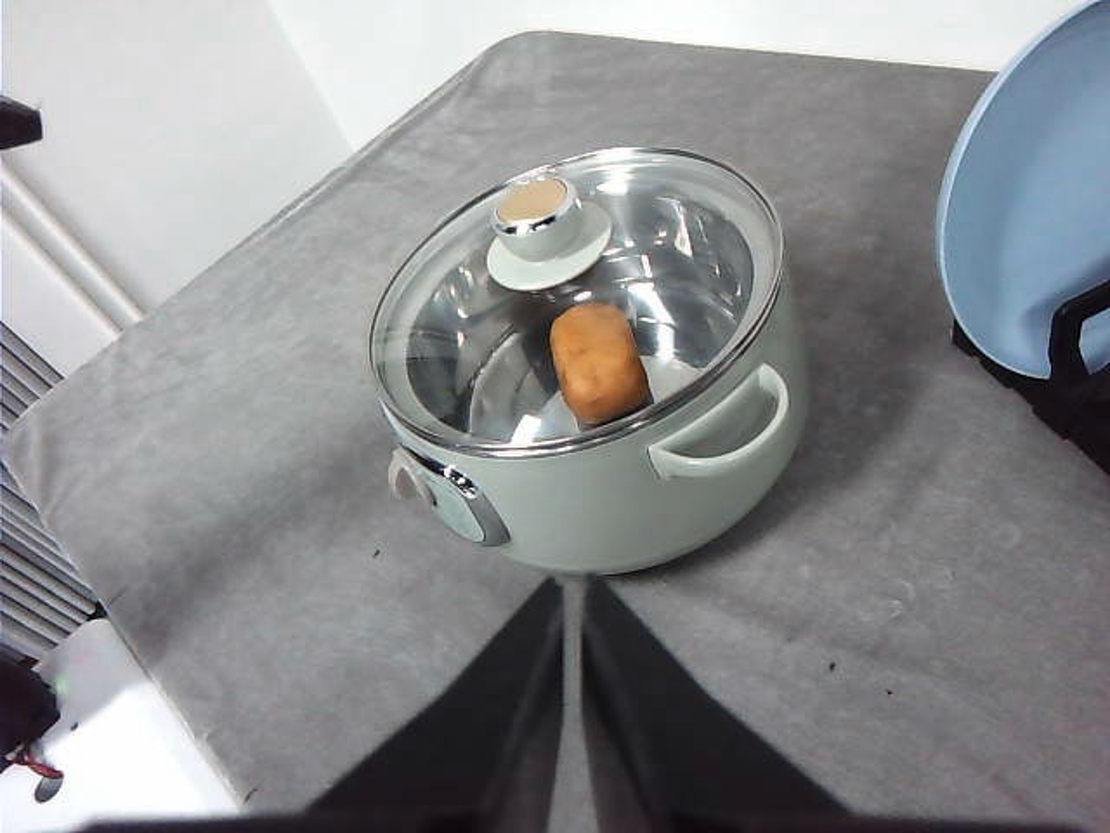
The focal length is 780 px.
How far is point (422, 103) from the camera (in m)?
0.966
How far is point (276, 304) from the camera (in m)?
0.774
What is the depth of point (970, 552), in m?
0.412
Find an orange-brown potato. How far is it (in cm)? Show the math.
Position in the image: (602, 380)
Edge pixels: (558, 374), (637, 349)
Size in pixels = sqrt((637 - 558)^2 + (374 - 349)^2) = 83 px
Real size: about 4.8 cm
Depth = focal length * real size / size in pixels = 780 * 4.8 / 83 = 45.1 cm
